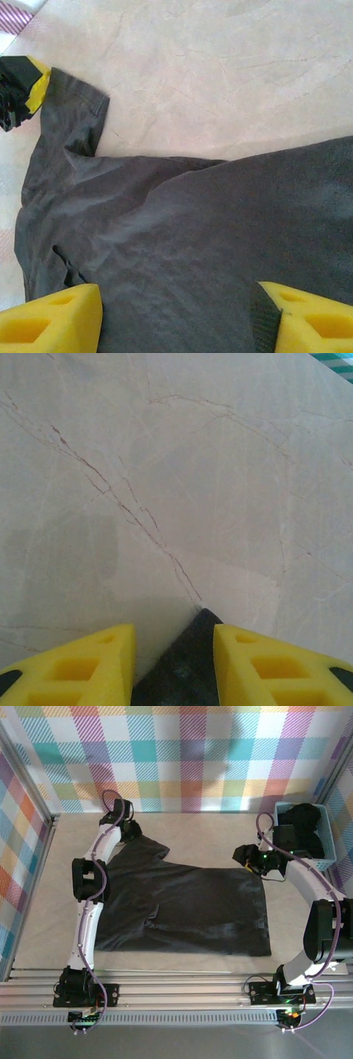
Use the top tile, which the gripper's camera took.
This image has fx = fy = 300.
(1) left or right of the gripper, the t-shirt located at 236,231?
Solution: Right
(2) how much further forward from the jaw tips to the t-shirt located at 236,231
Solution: 13.6 centimetres
